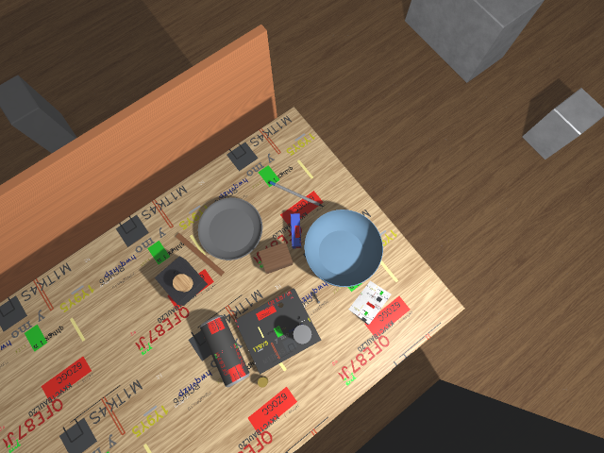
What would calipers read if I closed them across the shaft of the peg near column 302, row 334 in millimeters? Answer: 36 mm.
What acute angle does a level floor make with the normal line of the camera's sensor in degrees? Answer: 75 degrees.
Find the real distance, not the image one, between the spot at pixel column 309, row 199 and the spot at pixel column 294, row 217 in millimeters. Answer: 61 mm.
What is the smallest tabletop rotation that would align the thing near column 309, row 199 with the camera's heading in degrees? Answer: 64 degrees.
